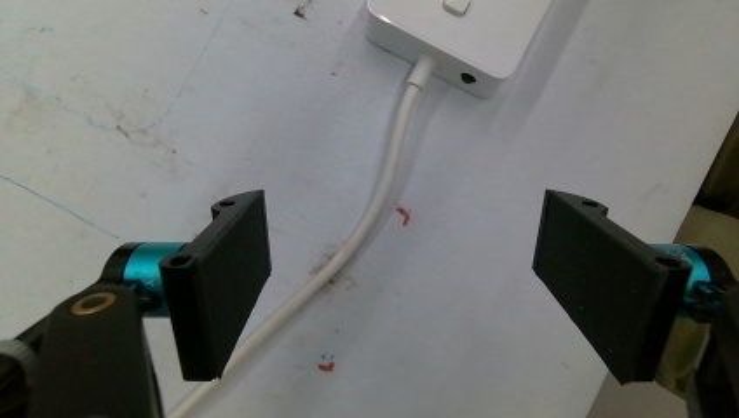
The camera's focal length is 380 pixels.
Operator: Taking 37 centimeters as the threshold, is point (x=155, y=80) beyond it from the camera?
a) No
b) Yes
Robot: a) No
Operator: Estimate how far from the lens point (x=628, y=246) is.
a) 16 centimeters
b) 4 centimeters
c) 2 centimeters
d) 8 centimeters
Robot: d) 8 centimeters
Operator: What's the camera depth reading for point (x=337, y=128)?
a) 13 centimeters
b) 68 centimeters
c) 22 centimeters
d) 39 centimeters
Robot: c) 22 centimeters
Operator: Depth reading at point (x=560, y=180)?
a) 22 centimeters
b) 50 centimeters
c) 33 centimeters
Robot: a) 22 centimeters
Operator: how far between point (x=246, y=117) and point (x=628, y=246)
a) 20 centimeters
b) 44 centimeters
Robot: a) 20 centimeters
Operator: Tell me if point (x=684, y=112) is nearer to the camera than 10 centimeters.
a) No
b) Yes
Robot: a) No
